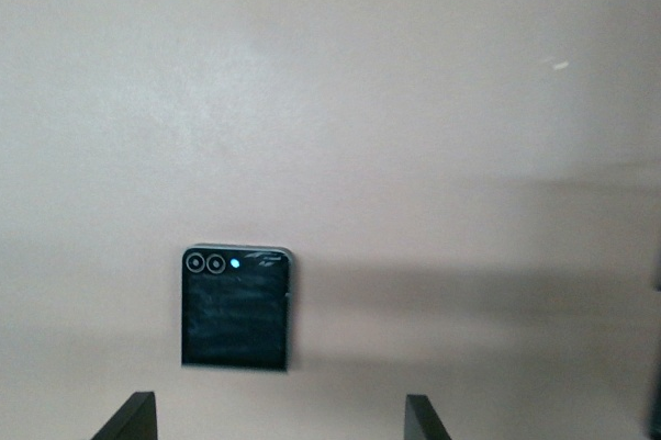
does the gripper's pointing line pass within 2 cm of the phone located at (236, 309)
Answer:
No
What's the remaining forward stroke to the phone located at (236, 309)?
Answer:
About 4.6 in
